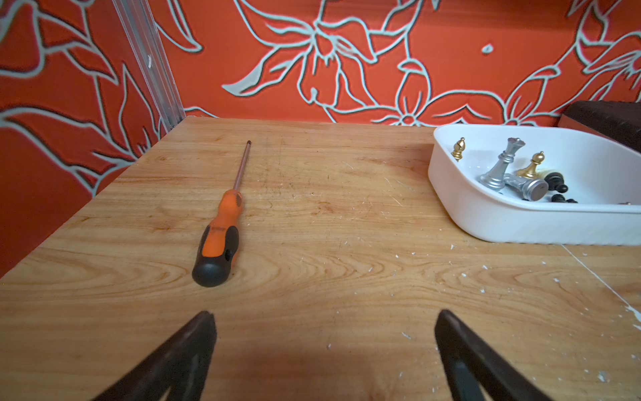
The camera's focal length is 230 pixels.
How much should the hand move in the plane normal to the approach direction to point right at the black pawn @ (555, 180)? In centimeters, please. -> 31.3cm to the right, 3.4cm down
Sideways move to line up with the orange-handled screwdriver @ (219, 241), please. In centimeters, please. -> 9.1cm to the left
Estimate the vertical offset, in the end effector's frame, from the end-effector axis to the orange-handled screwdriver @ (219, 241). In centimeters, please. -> 3.5cm down
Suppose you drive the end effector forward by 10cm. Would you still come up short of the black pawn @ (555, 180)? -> yes
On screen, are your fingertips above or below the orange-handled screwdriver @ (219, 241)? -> below
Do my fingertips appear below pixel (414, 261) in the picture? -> yes
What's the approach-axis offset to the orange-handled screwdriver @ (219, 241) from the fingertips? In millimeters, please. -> 95mm
